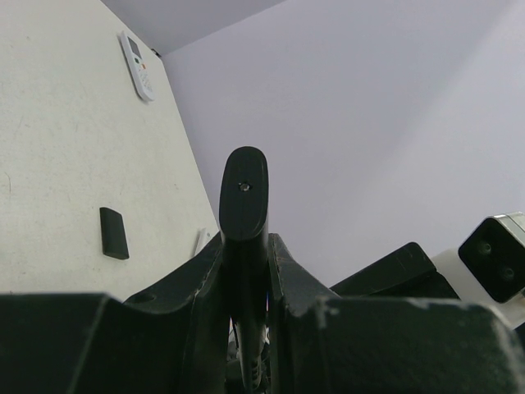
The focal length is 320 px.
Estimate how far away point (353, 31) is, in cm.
82.8
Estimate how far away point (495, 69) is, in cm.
77.1
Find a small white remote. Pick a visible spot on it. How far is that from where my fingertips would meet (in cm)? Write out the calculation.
Where the fingertips would meet: pixel (249, 237), depth ≈ 14.9 cm
Small white remote: pixel (137, 67), depth ≈ 63.2 cm
Ahead = object depth - fingertip depth = 63.2 - 14.9 = 48.3 cm
Right of the fingertips ≈ -23.9 cm
Down from the fingertips ≈ -27.9 cm
Distance = √(ahead² + right² + down²) = √(48.3² + (-23.9)² + (-27.9)²) = 60.7 cm
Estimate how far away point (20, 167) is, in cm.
30.4
